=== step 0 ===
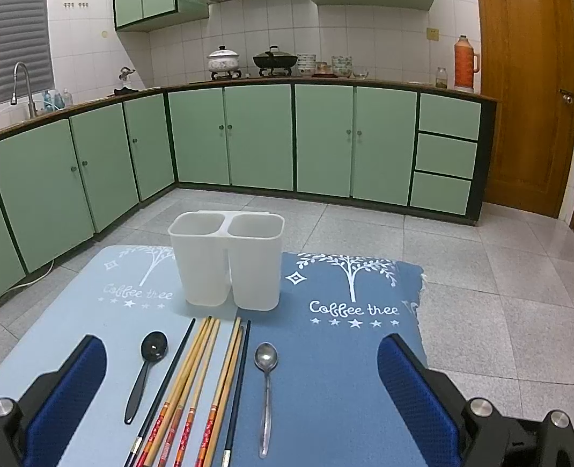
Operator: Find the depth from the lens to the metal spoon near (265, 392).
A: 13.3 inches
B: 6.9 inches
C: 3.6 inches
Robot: A
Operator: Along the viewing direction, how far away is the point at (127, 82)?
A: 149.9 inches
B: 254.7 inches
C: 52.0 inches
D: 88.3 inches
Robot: D
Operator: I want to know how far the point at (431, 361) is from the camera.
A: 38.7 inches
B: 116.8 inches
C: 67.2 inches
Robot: A
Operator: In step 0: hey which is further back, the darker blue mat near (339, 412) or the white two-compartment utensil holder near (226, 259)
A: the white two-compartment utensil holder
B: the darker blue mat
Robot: A
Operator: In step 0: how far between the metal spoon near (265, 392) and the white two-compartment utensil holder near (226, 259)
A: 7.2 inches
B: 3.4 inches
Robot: A
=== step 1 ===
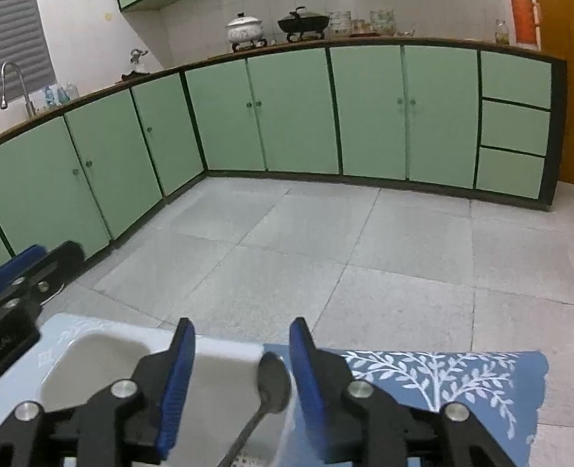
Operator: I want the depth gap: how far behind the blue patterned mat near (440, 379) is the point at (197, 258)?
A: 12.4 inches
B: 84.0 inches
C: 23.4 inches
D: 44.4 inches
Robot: D
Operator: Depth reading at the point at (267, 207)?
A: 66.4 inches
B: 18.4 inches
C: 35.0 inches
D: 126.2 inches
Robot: A
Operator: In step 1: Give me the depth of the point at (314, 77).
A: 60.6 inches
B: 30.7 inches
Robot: A
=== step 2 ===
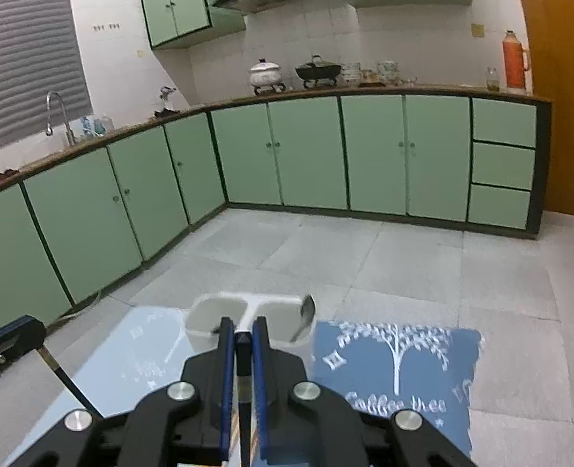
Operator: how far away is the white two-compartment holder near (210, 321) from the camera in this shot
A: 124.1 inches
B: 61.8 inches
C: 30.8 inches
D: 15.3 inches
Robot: D
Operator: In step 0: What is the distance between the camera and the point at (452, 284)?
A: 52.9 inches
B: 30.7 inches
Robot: A
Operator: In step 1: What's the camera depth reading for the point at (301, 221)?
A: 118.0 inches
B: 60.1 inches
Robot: B
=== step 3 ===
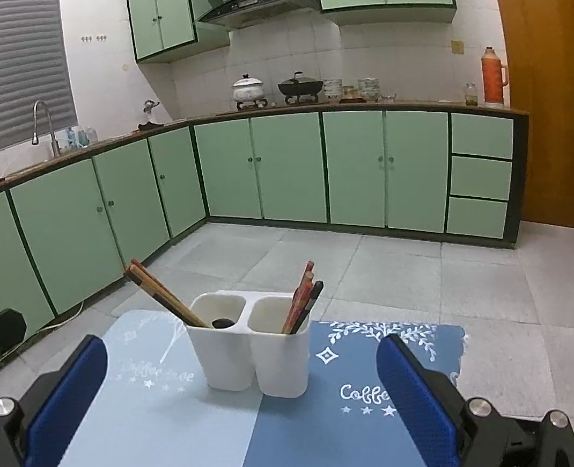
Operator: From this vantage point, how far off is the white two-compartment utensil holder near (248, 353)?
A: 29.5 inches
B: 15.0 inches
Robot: B
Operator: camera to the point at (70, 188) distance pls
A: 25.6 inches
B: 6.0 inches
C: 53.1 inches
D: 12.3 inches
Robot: C
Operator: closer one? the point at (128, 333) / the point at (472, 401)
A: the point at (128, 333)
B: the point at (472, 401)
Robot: B
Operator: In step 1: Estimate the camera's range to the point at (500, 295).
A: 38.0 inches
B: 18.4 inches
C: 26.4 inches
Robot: A
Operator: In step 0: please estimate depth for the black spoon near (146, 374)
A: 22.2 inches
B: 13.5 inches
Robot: B
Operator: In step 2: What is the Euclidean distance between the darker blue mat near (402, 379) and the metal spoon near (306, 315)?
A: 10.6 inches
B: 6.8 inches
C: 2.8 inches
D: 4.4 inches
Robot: B
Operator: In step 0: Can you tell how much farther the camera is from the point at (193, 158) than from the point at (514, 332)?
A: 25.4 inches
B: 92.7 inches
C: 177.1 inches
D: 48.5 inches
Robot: D
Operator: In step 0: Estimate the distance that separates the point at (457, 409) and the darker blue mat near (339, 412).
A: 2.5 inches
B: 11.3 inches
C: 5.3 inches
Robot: B
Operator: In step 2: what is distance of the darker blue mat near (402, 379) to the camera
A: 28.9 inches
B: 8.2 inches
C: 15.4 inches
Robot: C
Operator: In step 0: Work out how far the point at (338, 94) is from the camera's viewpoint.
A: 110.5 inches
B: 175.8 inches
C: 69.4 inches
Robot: C
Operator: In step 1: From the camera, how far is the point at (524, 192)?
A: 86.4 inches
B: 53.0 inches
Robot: B
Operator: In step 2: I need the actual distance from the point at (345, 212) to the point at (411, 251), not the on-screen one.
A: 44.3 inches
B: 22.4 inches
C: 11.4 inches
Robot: B
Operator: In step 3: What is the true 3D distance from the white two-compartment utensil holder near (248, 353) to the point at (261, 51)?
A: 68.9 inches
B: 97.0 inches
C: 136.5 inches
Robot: B
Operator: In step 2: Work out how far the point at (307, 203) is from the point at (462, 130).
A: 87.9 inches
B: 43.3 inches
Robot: B
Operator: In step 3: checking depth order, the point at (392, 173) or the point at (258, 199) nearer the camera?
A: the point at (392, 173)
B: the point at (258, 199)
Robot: A
